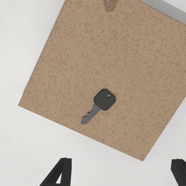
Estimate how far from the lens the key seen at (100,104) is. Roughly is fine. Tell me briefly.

Approximately 32 centimeters.

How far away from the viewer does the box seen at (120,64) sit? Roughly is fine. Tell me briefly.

It's roughly 31 centimeters from the lens.

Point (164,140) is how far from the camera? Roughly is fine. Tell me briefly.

Close to 37 centimeters.

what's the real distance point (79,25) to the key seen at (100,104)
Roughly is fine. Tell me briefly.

roughly 9 centimeters

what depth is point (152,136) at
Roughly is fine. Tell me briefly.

About 34 centimeters from the camera.

